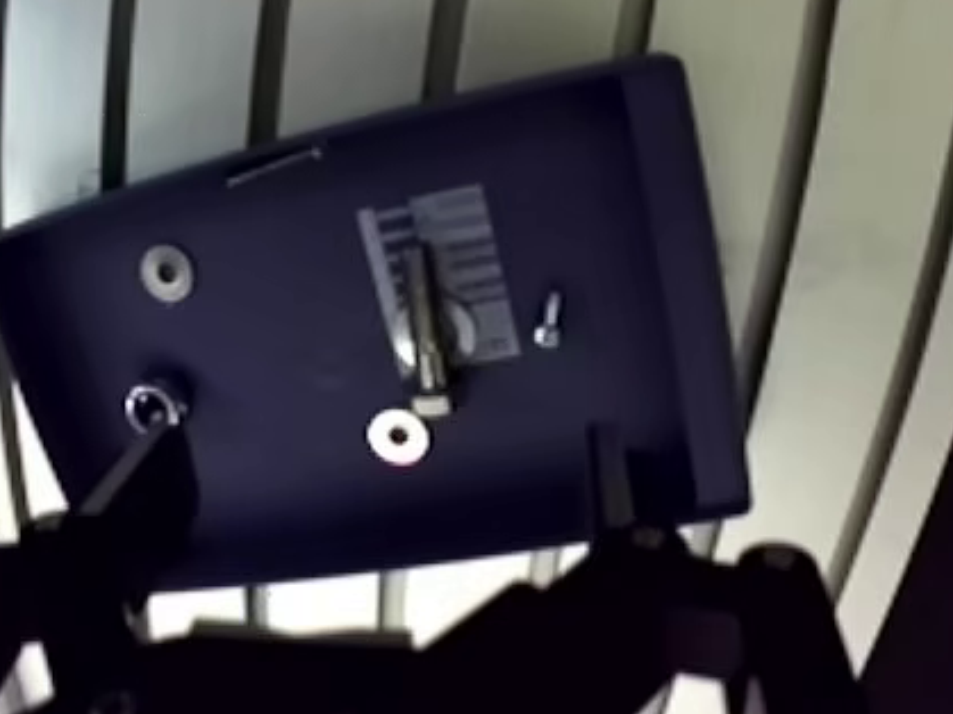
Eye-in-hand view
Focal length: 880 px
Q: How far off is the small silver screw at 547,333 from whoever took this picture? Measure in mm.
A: 240 mm
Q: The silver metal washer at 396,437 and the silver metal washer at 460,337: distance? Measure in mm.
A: 39 mm
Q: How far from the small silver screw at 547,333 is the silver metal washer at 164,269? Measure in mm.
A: 116 mm
